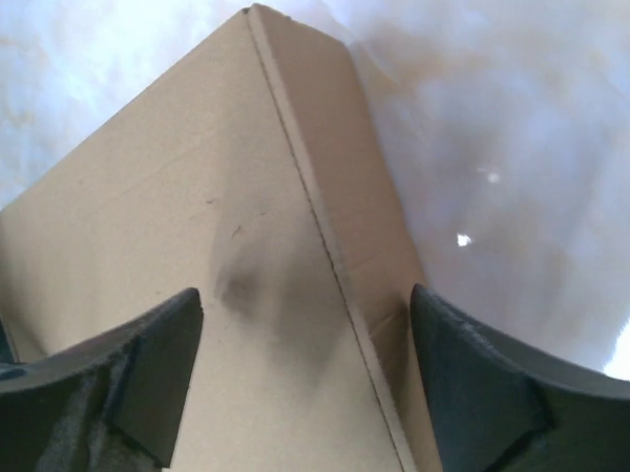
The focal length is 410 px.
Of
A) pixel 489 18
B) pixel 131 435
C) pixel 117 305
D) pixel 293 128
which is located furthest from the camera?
pixel 117 305

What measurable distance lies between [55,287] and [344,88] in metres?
0.185

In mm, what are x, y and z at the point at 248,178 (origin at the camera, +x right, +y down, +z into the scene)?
(-22, -19, 136)

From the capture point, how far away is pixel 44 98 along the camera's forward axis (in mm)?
308

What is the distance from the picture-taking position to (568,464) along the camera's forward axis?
0.061 m

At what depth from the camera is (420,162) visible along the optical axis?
0.170 m

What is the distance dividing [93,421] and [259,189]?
0.265 feet

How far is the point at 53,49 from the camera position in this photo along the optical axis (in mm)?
291

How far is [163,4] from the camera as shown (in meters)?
0.229

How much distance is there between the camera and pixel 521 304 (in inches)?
6.25

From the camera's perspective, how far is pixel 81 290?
20.6 centimetres

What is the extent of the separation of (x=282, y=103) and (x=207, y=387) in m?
0.113

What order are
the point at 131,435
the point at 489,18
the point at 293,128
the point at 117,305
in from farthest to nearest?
the point at 117,305 > the point at 489,18 > the point at 293,128 > the point at 131,435

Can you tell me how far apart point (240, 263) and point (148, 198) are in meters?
0.052

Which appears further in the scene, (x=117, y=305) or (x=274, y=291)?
(x=117, y=305)

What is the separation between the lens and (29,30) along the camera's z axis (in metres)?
0.302

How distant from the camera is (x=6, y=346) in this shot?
28.5cm

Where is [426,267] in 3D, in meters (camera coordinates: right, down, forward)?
(0.048, 0.014, 0.176)

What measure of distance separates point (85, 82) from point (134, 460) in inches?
10.57

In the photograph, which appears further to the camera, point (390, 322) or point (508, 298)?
point (508, 298)

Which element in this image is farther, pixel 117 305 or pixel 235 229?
pixel 117 305

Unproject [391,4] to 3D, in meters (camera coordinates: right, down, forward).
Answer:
(0.031, -0.093, 0.165)

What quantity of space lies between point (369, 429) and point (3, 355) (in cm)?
28.5
